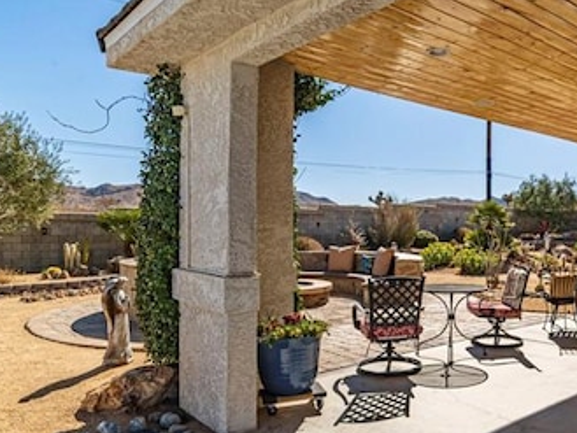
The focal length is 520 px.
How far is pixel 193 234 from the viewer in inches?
159

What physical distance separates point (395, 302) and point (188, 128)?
7.51 ft

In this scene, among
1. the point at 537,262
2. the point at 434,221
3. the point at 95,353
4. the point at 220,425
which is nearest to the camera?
the point at 220,425

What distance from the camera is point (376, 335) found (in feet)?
15.0

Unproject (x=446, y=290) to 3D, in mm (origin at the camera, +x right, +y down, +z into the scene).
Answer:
(1663, 774, 5281)

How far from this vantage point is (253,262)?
3666 mm

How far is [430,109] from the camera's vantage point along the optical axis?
19.7ft

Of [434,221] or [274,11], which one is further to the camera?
[434,221]

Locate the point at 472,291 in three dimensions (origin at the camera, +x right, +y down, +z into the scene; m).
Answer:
(1.93, 0.79, 5.24)

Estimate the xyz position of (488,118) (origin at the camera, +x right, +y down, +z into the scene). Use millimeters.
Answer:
(2491, -1214, 6264)

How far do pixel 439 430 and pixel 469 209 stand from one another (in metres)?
17.4

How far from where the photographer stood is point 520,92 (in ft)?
16.6

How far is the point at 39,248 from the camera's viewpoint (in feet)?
44.2

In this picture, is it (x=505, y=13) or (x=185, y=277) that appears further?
(x=185, y=277)

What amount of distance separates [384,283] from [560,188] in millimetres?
17346

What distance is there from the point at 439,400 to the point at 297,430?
1.23 metres

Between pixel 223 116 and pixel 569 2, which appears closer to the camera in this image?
pixel 569 2

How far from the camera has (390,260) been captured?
32.7 ft

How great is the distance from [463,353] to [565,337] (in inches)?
65.9

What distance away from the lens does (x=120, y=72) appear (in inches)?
177

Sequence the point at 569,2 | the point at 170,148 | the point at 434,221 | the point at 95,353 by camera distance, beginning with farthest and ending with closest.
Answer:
the point at 434,221 → the point at 95,353 → the point at 170,148 → the point at 569,2

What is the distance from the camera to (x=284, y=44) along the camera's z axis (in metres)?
3.26

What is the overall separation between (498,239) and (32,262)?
12112 millimetres
